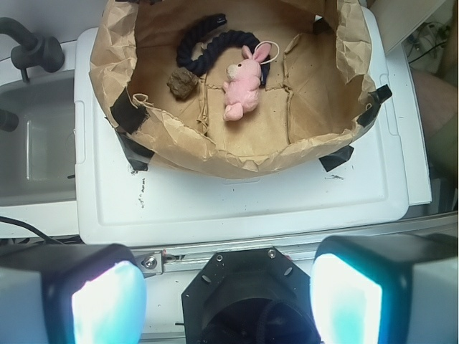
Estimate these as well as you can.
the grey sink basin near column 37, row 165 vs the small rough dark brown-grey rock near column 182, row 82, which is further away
Probably the grey sink basin.
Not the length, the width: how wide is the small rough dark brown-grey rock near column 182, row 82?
Maybe 3.0 cm.
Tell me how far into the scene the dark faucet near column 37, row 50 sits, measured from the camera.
The depth is 28.3 cm.
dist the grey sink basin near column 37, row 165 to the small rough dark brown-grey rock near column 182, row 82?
That's roughly 28.6 cm.
